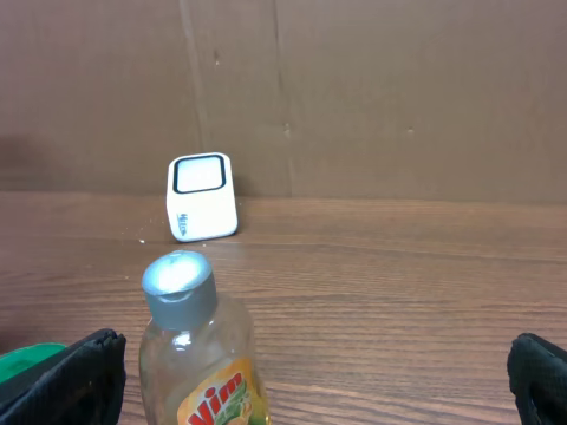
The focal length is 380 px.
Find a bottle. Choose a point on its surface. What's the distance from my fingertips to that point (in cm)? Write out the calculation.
Where the fingertips would meet: pixel (325, 351), depth ≈ 9.5 cm
Bottle: pixel (202, 387), depth ≈ 17.8 cm
Ahead = object depth − fingertip depth = 17.8 − 9.5 = 8.3 cm
Right of the fingertips ≈ -5.8 cm
Down from the fingertips ≈ 4.8 cm
Distance = √(ahead² + right² + down²) = √(8.3² + (-5.8)² + 4.8²) = 11.2 cm
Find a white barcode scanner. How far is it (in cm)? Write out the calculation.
Position in the image: (202, 213)
Edges: (167, 201), (232, 192)
Size in the image = √((232 − 167)² + (201 − 192)²) = 66 px
True size ≈ 8.6 cm
Depth = focal length × true size / size in the image = 380 × 8.6 / 66 = 49.5 cm
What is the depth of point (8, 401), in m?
0.061
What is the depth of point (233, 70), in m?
0.583
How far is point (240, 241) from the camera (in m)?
0.522
